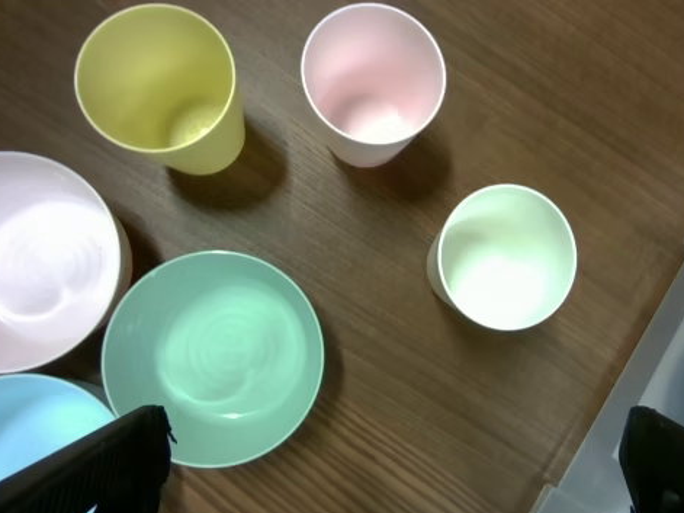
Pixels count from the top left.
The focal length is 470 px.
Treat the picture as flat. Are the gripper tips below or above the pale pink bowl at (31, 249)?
Below.
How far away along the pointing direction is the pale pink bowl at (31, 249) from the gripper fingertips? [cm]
Approx. 19.8cm.
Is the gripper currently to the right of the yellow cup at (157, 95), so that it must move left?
Yes.
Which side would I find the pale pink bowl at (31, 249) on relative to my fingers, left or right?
Left.
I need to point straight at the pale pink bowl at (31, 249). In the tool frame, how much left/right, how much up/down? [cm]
Left 23.2cm; down 5.0cm.
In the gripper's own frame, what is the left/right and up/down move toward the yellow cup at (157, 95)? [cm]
Left 14.9cm; up 3.8cm.
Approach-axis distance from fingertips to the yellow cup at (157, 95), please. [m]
Approx. 0.236m.
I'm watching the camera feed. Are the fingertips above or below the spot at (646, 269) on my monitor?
Below.
